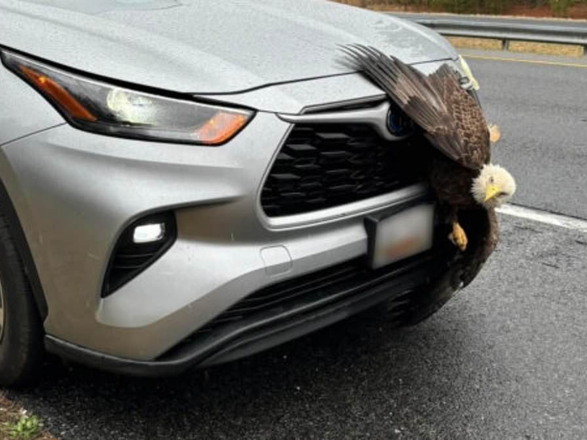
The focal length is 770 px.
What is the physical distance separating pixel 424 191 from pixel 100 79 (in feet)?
3.69

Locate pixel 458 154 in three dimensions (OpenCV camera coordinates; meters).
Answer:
(0.53, -0.21, 2.47)

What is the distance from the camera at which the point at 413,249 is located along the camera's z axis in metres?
2.60

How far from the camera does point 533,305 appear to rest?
3501 millimetres

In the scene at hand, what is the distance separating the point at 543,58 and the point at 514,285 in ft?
33.8

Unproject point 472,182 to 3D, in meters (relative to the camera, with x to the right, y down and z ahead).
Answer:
(0.59, -0.12, 2.54)

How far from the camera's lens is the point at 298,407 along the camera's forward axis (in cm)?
270

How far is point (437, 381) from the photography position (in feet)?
9.49

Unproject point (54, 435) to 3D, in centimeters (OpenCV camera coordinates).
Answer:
(-77, 70, 249)

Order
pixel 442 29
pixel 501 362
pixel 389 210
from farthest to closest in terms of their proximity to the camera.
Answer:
pixel 442 29
pixel 501 362
pixel 389 210

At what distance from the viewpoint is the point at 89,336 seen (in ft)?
7.39

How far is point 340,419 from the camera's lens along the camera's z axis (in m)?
2.64

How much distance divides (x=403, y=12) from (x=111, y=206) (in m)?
31.2

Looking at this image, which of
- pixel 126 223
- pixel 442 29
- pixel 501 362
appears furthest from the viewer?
pixel 442 29

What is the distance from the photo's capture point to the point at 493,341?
3181mm

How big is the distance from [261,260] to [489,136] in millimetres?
995

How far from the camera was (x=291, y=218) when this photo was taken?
7.57ft

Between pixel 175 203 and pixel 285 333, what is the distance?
0.54m

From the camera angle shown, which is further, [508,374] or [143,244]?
[508,374]

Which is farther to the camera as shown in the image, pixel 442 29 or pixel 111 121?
pixel 442 29

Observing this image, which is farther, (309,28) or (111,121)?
(309,28)

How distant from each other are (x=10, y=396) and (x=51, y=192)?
0.91 metres

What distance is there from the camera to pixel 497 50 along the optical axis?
1467 cm
